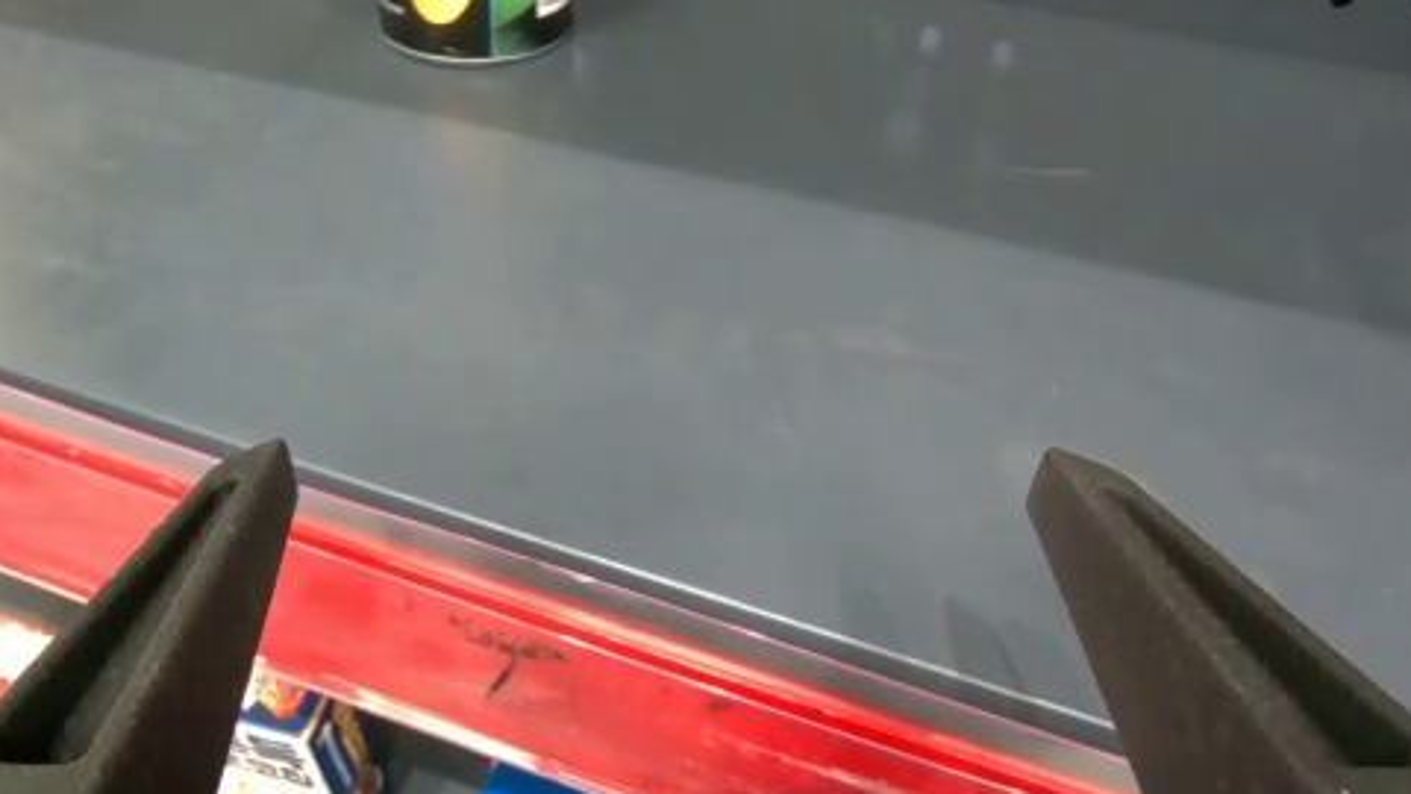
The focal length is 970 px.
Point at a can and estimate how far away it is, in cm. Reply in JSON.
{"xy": [433, 22], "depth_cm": 28.9}
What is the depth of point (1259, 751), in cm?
8.0
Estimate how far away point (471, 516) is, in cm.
18.5
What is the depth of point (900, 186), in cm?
25.7
